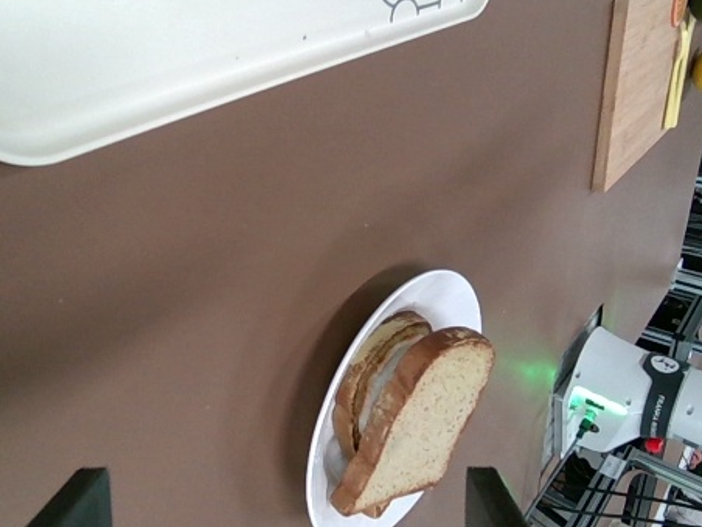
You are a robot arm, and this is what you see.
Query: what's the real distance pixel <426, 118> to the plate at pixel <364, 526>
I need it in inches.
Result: 12.5 inches
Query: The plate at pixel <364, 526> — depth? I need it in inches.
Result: 18.7 inches
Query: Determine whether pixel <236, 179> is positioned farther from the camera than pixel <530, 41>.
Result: no
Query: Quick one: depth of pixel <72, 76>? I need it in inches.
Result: 9.3 inches
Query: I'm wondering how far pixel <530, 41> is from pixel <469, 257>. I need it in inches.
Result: 8.0 inches
